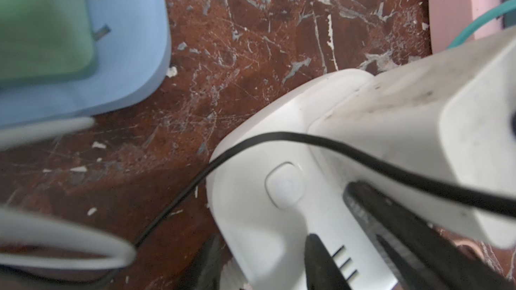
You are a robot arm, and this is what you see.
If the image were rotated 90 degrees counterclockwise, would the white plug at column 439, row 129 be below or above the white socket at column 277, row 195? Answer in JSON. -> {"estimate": "above"}
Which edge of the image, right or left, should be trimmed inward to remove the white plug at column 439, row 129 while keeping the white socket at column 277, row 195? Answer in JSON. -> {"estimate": "right"}
